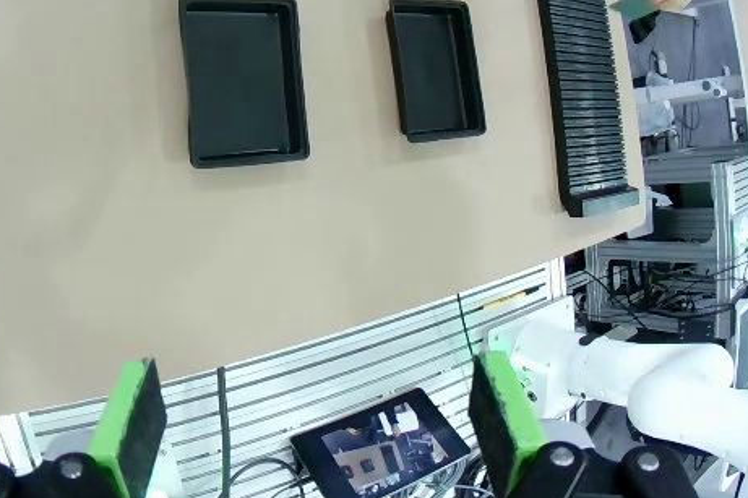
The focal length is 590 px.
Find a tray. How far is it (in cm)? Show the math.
Location: (242, 62)
Opposite edges: (187, 81), (300, 73)
Apparent size = √((300 − 187)² + (81 − 73)²) = 113 px
Actual size ≈ 13.0 cm
Distance from the camera = focal length × actual size ÷ apparent size = 590 × 13.0 ÷ 113 = 67.9 cm
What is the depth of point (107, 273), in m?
0.58
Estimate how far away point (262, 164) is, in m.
0.66
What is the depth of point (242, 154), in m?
0.64
